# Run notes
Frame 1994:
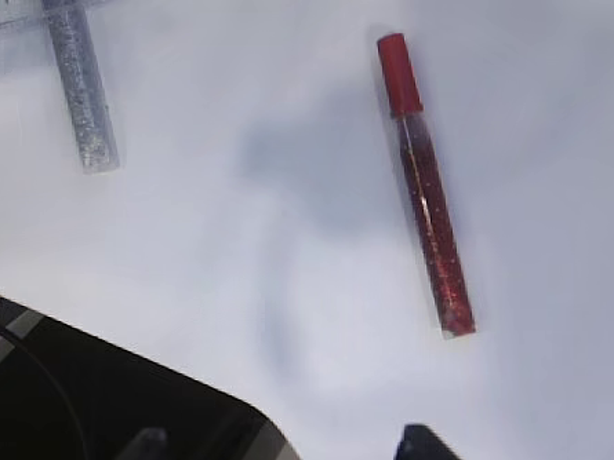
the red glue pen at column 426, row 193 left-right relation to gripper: right
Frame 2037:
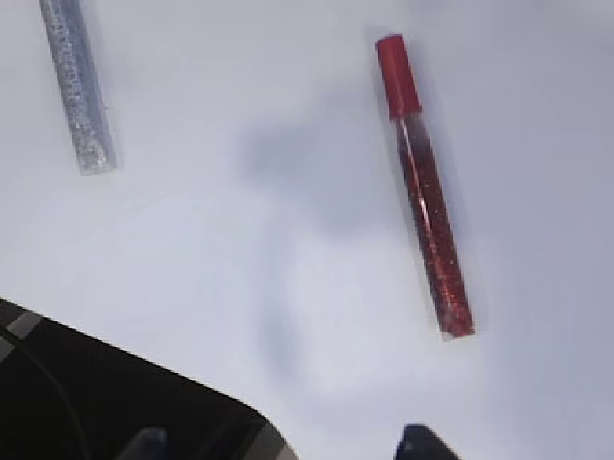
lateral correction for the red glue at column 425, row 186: 6.6cm to the right
